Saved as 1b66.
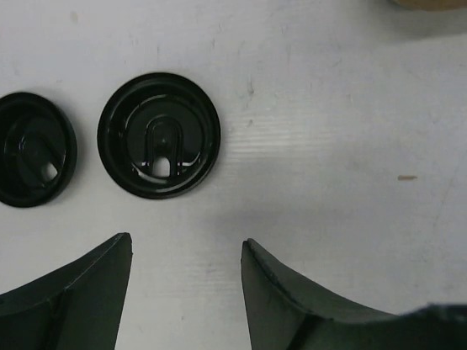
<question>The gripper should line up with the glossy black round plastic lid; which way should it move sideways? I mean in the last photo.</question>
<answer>left</answer>
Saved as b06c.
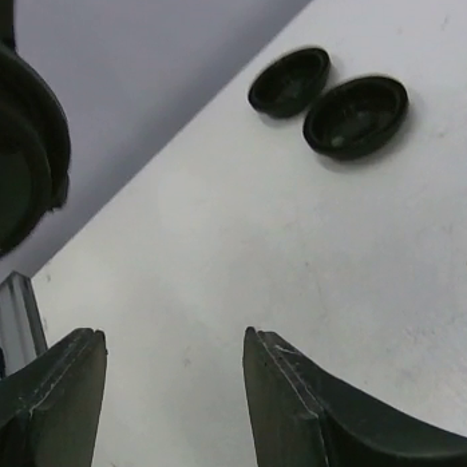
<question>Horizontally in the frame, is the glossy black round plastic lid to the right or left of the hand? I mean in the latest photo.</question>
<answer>right</answer>
